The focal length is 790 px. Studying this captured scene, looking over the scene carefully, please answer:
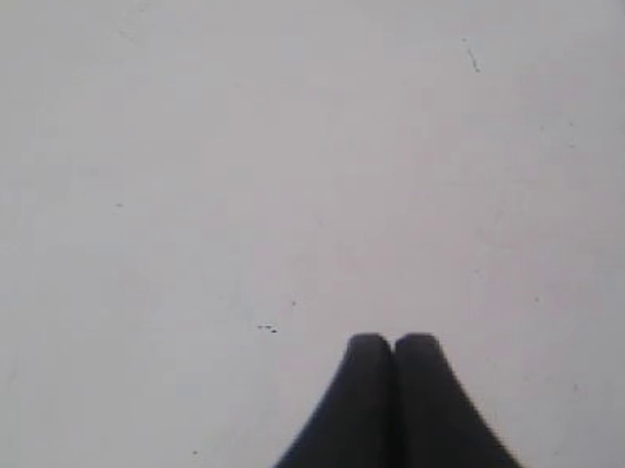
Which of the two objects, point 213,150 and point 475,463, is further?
point 213,150

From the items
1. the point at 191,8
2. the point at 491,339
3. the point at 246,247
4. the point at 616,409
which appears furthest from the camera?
the point at 191,8

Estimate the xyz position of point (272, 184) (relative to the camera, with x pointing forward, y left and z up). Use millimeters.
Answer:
(412, 21, 25)

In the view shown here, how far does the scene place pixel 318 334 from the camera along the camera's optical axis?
1.080ft

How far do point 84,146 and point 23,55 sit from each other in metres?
0.152

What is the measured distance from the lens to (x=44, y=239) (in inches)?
16.14

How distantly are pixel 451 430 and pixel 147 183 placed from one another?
362 millimetres

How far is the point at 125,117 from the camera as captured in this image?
0.490m

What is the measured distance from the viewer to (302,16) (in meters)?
0.556

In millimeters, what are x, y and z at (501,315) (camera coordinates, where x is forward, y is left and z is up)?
(318, -76, -33)

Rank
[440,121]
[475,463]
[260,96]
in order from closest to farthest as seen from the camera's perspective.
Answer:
[475,463], [440,121], [260,96]

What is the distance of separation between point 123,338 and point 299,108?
177mm

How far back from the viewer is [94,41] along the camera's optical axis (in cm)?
58.1

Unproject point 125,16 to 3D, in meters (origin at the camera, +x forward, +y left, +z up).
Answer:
(0.605, 0.140, 0.164)

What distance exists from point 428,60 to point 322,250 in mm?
174

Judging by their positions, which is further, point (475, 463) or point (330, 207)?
point (330, 207)

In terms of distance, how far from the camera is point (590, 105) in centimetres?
41.4

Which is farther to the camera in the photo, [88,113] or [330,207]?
[88,113]

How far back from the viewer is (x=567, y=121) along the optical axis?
0.406m

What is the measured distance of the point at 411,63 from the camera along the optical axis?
1.575 ft

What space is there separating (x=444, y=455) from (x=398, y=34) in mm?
457

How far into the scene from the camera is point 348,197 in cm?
39.3

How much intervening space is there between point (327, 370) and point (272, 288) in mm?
55
